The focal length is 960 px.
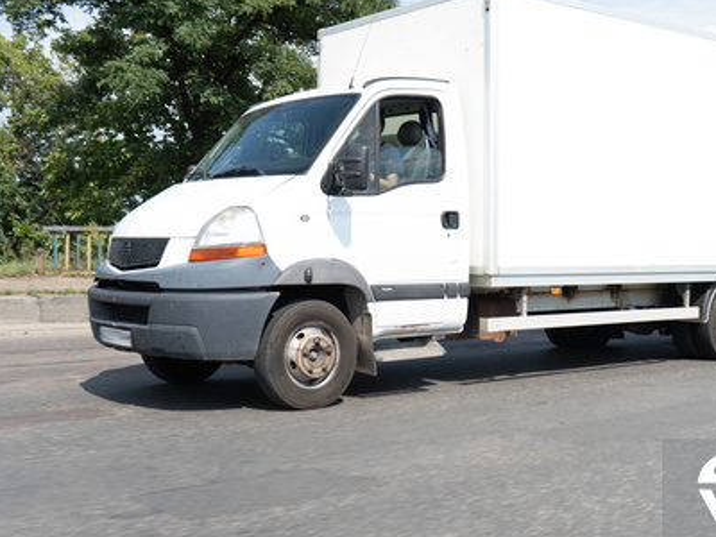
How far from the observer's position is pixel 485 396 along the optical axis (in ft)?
26.0

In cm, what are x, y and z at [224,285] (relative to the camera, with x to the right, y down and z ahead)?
(-90, 11, 656)

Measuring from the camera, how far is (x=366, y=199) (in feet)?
23.7

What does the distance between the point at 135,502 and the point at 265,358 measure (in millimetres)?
2164

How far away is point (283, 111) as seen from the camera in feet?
25.7

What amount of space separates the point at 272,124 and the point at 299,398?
2.28 meters

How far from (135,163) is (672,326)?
21879 millimetres

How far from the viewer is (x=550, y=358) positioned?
34.6ft

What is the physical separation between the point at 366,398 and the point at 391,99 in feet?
7.83

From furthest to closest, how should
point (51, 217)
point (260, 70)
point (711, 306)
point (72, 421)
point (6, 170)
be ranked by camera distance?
point (51, 217) → point (6, 170) → point (260, 70) → point (711, 306) → point (72, 421)

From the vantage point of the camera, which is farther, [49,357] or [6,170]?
[6,170]

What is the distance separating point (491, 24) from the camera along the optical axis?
25.5 ft

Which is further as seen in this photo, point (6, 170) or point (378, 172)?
point (6, 170)

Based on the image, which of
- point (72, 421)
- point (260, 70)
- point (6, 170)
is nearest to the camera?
point (72, 421)

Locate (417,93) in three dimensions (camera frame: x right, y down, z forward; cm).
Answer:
(48, -141, 769)

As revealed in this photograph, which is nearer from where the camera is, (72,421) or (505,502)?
(505,502)

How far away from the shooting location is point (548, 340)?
41.2 ft

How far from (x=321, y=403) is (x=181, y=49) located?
21351 millimetres

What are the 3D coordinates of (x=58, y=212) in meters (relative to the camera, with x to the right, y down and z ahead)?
(-12.16, -2.30, 39.25)

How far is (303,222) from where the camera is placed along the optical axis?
22.5 feet

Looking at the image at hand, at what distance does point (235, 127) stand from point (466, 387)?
300cm

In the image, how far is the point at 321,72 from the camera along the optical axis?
30.8 feet

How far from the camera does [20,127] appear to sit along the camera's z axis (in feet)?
145
